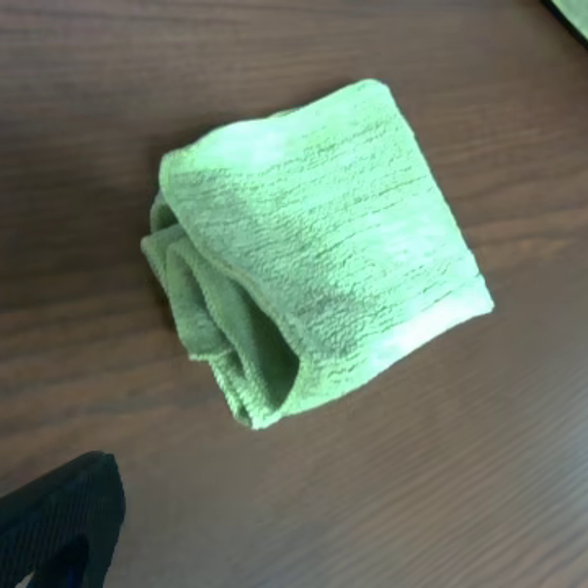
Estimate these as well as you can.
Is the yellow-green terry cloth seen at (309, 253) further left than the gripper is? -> yes
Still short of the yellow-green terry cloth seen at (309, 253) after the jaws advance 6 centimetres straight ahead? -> yes
